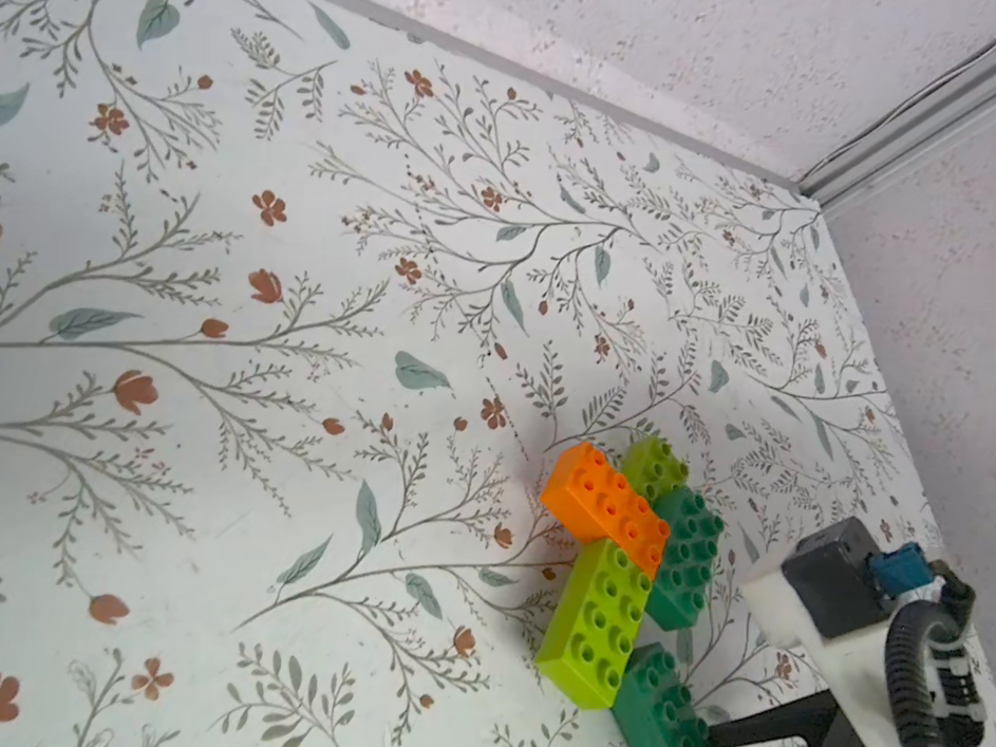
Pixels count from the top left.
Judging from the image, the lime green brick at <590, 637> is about 67 mm long.
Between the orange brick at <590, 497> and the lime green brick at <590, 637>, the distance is 61 mm.
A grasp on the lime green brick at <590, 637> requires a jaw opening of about 39 mm.
